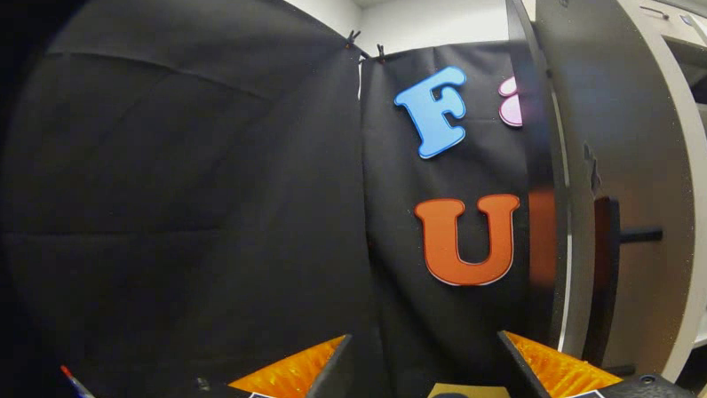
How far do you reckon the spot at [205, 284] is from the spot at [374, 123] (mm)? About 790 mm.
Range to the spot at [205, 284] (mm)? About 528 mm.
Would you say the spot at [442, 237] lies more than 700 mm from where the camera is? Yes.
Check: the spot at [358, 82] nearer than 800 mm to camera? No.
Could you estimate how far the spot at [437, 20] is from the camera (mm)? About 1323 mm.
